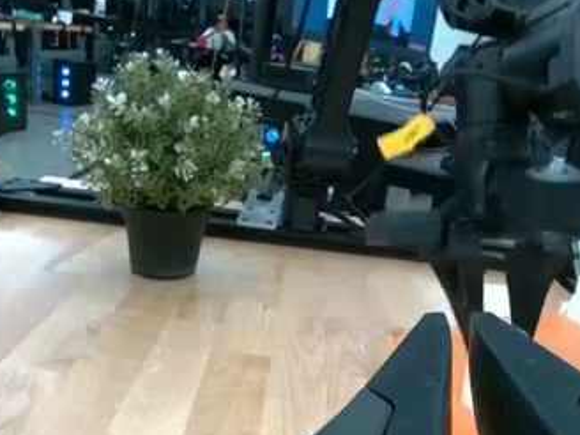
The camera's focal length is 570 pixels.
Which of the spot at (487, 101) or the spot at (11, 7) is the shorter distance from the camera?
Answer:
The spot at (487, 101), I think.
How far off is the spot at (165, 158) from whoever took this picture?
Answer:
I'd estimate 20.1 inches.
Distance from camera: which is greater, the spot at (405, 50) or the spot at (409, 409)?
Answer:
the spot at (405, 50)
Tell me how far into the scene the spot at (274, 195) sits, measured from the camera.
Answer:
The depth is 33.3 inches.
